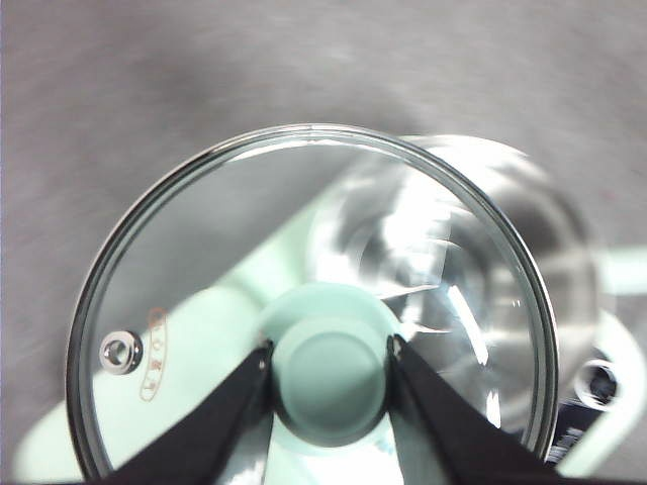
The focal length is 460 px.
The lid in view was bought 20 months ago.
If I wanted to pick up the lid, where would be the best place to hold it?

By the knob in the middle

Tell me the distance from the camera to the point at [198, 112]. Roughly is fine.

I'd estimate 15 inches.

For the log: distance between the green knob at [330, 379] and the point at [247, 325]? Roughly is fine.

Close to 4 inches.

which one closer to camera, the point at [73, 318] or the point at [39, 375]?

It looks like the point at [73, 318] is nearer.

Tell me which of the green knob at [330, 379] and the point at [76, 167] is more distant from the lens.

The point at [76, 167], by depth.

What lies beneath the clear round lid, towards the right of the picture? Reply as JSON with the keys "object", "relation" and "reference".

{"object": "shiny metal bowl-like item", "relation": "under", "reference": "clear round lid"}

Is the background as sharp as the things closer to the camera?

No, the background is blurry

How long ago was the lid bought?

The lid was bought 20 months ago.

